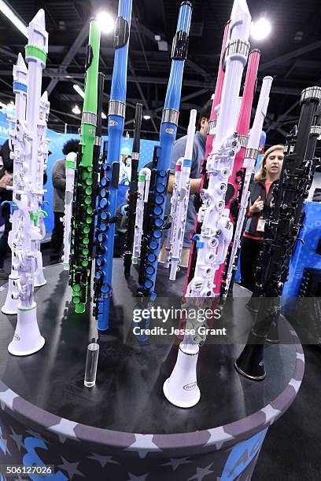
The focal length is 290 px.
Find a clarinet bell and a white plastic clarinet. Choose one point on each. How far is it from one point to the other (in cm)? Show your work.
Clarinet bell: pixel (183, 378), depth ≈ 46.4 cm
White plastic clarinet: pixel (29, 198), depth ≈ 53.1 cm
Difference in the image plane ≈ 41.3 cm
Depth difference = 53.1 - 46.4 = 6.7 cm
Total distance = √(difference in the image plane² + depth difference²) = √(41.3² + 6.7²) = 41.8 cm
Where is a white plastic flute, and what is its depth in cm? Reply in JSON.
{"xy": [249, 171], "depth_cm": 75.4}
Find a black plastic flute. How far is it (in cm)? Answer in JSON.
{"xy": [133, 190], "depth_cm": 81.5}
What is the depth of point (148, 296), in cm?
66.5
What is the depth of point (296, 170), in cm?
51.4
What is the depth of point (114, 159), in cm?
58.9
